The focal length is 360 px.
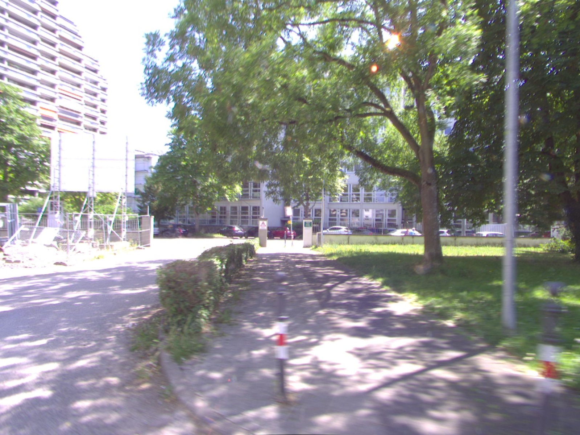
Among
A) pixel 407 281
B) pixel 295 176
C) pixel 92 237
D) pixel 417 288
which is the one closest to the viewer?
pixel 417 288

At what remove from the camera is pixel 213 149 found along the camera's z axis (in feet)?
35.8

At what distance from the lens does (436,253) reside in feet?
34.4

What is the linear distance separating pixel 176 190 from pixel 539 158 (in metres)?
35.1

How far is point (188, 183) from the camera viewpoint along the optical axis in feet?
134

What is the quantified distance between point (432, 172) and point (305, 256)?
271 inches

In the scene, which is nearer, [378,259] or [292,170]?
[378,259]

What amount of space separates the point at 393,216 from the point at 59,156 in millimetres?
46282

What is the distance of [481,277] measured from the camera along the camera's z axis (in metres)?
9.20

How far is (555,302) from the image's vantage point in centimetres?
610

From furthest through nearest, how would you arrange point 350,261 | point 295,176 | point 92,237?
point 92,237
point 295,176
point 350,261

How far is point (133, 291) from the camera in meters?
8.20

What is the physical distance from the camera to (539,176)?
40.8 feet

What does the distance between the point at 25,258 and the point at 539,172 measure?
20359mm

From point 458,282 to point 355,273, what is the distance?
2.68 metres

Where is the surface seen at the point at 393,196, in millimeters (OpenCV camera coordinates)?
(14481, -2869, 49659)

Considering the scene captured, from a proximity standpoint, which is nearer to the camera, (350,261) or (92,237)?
(350,261)

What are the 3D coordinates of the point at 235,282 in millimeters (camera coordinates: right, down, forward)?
(-1244, 1432, 8087)

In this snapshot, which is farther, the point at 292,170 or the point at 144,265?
the point at 292,170

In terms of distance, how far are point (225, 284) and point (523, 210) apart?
11000 mm

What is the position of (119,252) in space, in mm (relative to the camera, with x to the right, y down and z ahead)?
(-8755, 1728, 18454)

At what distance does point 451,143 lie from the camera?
16829 mm

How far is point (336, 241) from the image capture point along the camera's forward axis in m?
24.2
